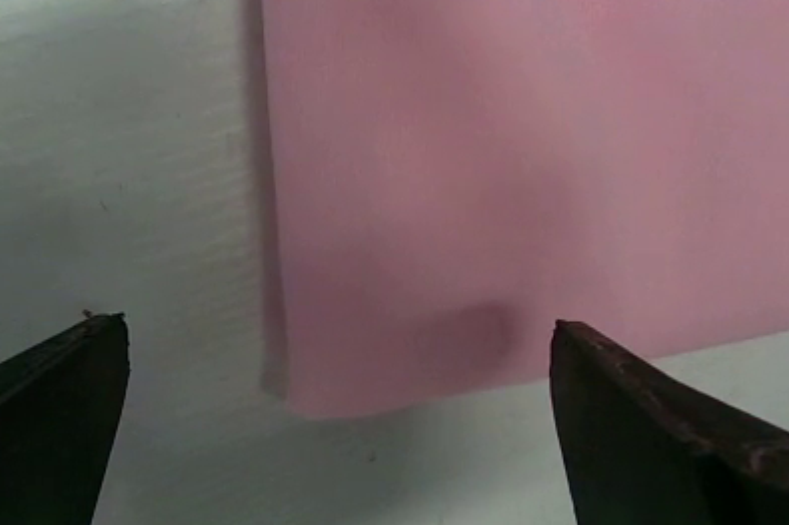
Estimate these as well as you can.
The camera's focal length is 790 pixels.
(1) how much distance between gripper fingers and the pink cloth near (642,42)
1) 6.1 centimeters
2) 10.3 centimeters
Solution: 2
